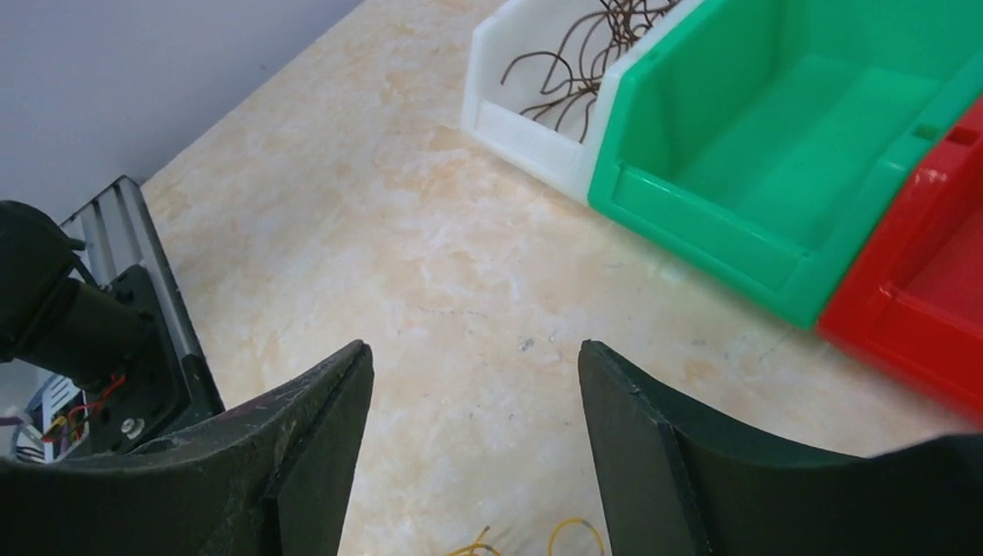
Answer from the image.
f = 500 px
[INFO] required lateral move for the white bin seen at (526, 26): right
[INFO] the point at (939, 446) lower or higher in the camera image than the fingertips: lower
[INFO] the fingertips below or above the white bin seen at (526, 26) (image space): below
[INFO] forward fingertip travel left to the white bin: 248 mm
